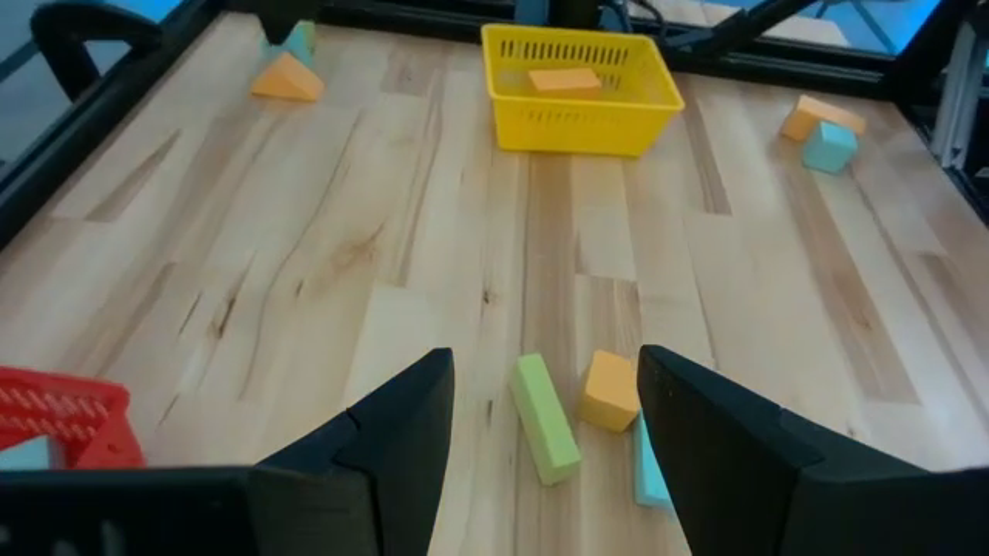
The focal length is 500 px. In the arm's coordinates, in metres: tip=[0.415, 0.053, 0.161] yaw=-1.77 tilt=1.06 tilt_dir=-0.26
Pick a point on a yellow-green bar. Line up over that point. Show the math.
Yellow-green bar: at (544, 417)
Spot straight below the gripper: (485, 549)
Error right in the picture: about 0.026 m
Error up in the picture: about 0.053 m
Picture right, in the arm's axes = (cos(yaw), sin(yaw)) = (cos(-1.77), sin(-1.77)) = (-0.198, -0.980)
Picture up, in the arm's axes = (-sin(yaw), cos(yaw)) = (0.980, -0.198)
Move = error right * picture right + error up * picture up = 0.026 * (-0.198, -0.980) + 0.053 * (0.980, -0.198) = (0.047, -0.036) m
New position = tip + move = (0.415, 0.053) + (0.047, -0.036) = (0.462, 0.017) m
Length of the move = sqrt(0.047^2 + (-0.036)^2) = 0.059 m
Lined up to begin with (within 0.02 m)? 0.059 >= 0.02, so no
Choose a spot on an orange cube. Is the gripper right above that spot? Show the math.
Orange cube: at (612, 388)
Spot straight below the gripper: (485, 549)
Error right in the picture: about 0.062 m
Error up in the picture: about 0.071 m
Picture right, in the arm's axes = (cos(yaw), sin(yaw)) = (cos(-1.77), sin(-1.77)) = (-0.198, -0.980)
Picture up, in the arm's axes = (-sin(yaw), cos(yaw)) = (0.980, -0.198)
Move = error right * picture right + error up * picture up = 0.062 * (-0.198, -0.980) + 0.071 * (0.980, -0.198) = (0.057, -0.075) m
New position = tip + move = (0.415, 0.053) + (0.057, -0.075) = (0.472, -0.022) m
Length of the move = sqrt(0.057^2 + (-0.075)^2) = 0.094 m
Lined up (within 0.02 m)? 0.094 >= 0.02, so no
